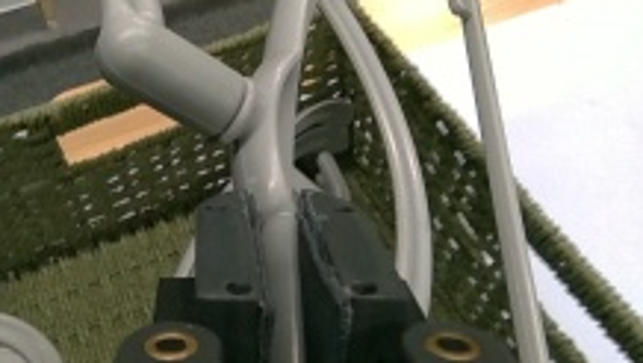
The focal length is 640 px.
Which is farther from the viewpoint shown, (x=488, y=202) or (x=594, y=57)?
(x=594, y=57)

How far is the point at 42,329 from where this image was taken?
0.327 m

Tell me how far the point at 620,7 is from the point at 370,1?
187mm

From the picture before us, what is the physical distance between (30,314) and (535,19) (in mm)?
422

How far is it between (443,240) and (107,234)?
0.191 metres

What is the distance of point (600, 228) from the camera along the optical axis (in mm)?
406

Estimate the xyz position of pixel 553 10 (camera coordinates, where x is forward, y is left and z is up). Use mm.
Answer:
(532, -173, 131)

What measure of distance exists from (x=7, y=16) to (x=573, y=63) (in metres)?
1.229

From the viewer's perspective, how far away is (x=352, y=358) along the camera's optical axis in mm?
78

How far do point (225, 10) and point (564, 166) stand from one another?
1156mm

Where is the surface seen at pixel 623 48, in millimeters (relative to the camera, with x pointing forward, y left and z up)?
(508, -213, 95)

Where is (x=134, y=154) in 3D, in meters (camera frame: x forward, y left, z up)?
(0.344, 0.104, 0.015)

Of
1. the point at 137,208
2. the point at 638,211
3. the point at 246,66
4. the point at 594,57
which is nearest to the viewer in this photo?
the point at 246,66

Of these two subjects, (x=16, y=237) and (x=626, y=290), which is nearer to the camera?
(x=16, y=237)

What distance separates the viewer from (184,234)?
1.219 feet

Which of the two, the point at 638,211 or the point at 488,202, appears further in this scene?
the point at 638,211

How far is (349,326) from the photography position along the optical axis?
78 millimetres

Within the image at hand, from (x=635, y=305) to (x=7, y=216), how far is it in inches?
13.53

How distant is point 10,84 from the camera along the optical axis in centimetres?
129.3

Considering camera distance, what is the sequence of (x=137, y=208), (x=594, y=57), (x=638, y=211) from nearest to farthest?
(x=137, y=208) → (x=638, y=211) → (x=594, y=57)

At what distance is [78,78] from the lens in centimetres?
131.7

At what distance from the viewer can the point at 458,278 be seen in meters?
0.336

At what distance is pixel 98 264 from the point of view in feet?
1.169
